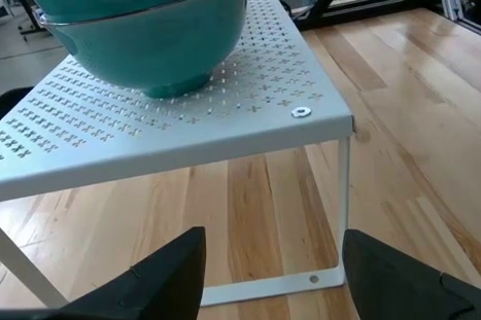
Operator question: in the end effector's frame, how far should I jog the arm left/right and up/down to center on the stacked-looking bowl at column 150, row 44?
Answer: Left 0.057 meters; up 0.065 meters.
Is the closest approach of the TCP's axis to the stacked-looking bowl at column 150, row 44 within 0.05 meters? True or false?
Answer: False.
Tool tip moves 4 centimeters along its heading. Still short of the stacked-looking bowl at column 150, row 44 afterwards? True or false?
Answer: True.
